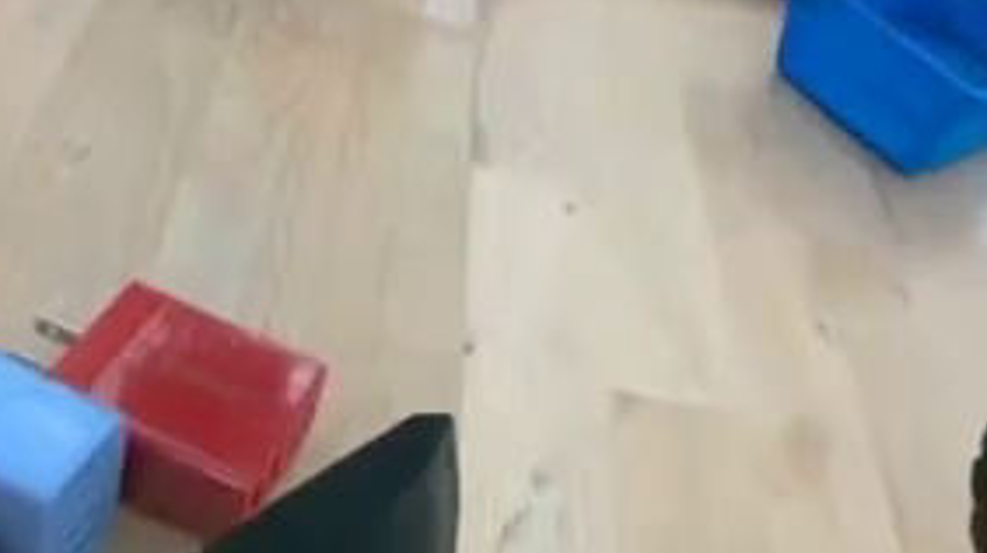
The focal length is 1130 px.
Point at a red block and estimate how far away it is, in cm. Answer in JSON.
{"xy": [211, 386], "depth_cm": 27.3}
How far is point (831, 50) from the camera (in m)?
0.512
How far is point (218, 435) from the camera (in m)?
0.265
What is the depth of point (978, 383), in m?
0.422
